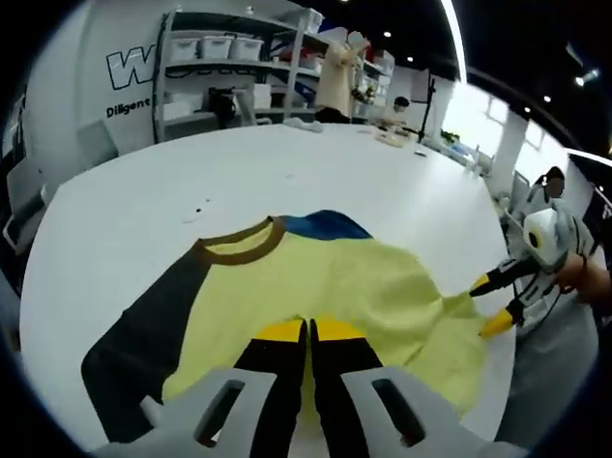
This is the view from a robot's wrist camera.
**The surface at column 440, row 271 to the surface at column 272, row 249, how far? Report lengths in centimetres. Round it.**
28

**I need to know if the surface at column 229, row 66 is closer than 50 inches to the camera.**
No

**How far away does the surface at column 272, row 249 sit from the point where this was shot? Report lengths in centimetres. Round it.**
27

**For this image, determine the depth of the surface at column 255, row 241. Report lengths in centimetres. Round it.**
28

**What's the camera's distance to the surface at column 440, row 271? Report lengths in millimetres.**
291

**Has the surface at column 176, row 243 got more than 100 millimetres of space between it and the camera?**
Yes

